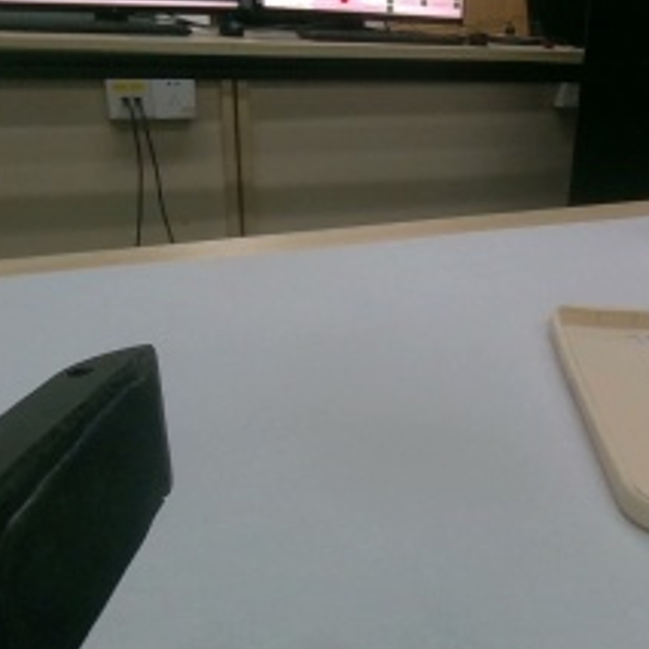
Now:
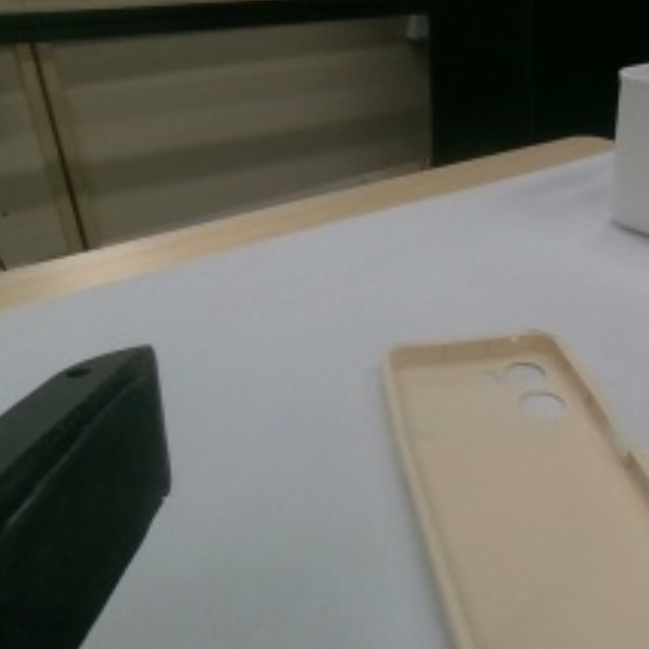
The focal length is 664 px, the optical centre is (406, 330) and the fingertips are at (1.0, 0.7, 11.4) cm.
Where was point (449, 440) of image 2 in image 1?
[603, 370]
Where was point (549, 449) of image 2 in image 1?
out of view
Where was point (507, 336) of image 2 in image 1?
out of view
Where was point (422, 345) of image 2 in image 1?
[582, 309]
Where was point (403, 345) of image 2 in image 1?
[568, 306]
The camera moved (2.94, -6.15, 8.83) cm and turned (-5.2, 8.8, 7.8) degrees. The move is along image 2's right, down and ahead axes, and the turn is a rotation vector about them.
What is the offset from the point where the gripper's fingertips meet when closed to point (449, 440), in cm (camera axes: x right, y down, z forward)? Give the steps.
Same point in image 1: (603, 370)
Lens distortion: small
Corrected for the turn = (603, 370) rotated by (5.2, -8.8, -7.8) degrees = (496, 290)
Shift in y = 290 − 440 = -150 px
Pixels from centre = 290 − 330 = -40 px
Depth = (focal length × move down − pixels from centre × move ahead) / shift = (664 × (-6.15) − (-40) × 8.83) / (-150) = (-4083.6 − (-353.2)) / (-150) = -3730.4 / (-150) = 24.9 cm
Right of the camera = (x − centre x) × depth / focal length = (449 − 406) × 24.9 / 664 = 1.6 cm
Down from the camera = (y − centre y) × depth / focal length = (440 − 330) × 24.9 / 664 = 4.1 cm
Offset = (right, down, depth) − fingertips = (1.6, 4.1, 24.9) − (1.0, 0.7, 11.4) = (0.6, 3.4, 13.5) cm
If I closed now, would that point be between the fingertips? no
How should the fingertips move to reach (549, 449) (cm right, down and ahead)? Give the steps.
Same point in image 1: out of view, so can't triangulate
Depth ≈ 24.7 cm
Right of the camera = (x − centre x) × depth / focal length = (549 − 406) × 24.7 / 664 = 5.3 cm
Down from the camera = (y − centre y) × depth / focal length = (449 − 330) × 24.7 / 664 = 4.4 cm
Offset = (right, down, depth) − fingertips = (5.3, 4.4, 24.7) − (1.0, 0.7, 11.4) = (4.3, 3.7, 13.3) cm
If I closed now, would that point be between the fingertips? no
